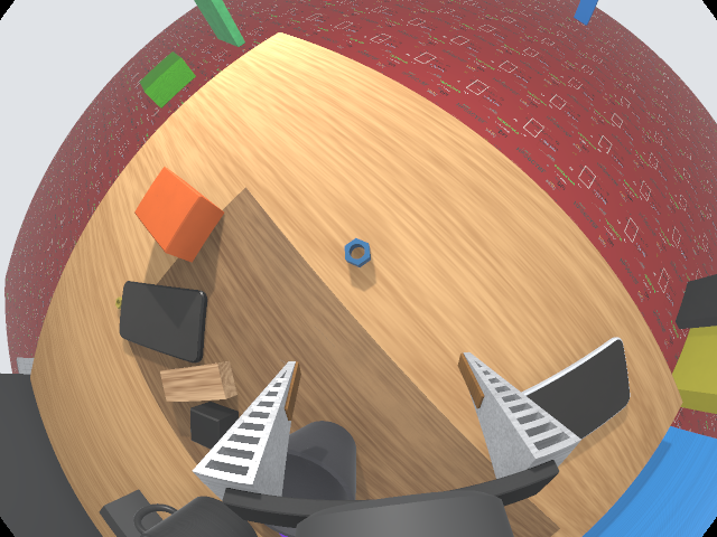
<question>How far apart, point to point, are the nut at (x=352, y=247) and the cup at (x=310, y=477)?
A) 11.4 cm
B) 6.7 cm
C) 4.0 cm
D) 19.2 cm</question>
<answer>D) 19.2 cm</answer>
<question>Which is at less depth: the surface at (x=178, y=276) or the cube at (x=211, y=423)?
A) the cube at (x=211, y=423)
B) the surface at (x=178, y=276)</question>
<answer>A) the cube at (x=211, y=423)</answer>
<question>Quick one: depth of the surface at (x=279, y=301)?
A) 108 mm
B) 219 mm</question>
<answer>B) 219 mm</answer>
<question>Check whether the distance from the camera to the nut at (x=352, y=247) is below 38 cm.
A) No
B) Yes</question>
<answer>B) Yes</answer>
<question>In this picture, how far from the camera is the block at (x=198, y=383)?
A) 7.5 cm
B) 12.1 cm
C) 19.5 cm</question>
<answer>C) 19.5 cm</answer>
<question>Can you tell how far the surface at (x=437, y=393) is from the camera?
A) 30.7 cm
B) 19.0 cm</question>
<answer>B) 19.0 cm</answer>
